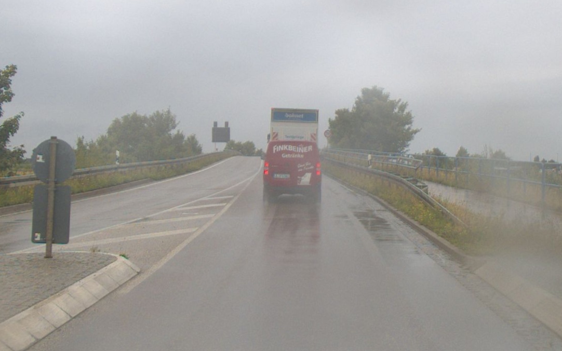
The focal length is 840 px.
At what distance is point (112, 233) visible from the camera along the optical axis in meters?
17.1

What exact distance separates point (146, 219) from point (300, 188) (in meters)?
6.20

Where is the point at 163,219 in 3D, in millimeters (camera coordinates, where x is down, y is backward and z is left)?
(1022, -20863, 2887)

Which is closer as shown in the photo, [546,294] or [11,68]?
[546,294]

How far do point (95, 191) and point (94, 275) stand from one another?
2137cm

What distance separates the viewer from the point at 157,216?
21734 mm

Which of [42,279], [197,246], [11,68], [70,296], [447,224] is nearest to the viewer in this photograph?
[70,296]

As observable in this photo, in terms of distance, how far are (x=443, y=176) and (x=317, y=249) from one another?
48.2ft

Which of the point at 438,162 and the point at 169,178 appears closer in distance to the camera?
the point at 438,162

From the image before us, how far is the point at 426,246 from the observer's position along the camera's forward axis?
15.0 m

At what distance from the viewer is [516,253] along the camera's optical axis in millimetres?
11950

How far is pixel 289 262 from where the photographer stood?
25510 millimetres

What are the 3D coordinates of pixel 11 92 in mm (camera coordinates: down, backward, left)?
(-3022, -32290, 10206)

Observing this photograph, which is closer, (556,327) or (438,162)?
(556,327)

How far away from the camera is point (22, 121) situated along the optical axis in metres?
31.6

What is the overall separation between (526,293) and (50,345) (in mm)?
5167

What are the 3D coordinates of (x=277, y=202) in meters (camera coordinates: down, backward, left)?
(0.83, -27.16, 0.13)

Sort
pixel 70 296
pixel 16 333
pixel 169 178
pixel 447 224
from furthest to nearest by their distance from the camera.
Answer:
pixel 169 178 > pixel 447 224 > pixel 70 296 > pixel 16 333

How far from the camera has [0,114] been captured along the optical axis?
1267 inches

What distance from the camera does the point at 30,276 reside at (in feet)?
32.1

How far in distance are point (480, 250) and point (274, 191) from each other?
13.1 metres

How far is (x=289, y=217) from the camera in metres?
25.6

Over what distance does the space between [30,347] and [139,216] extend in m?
14.9
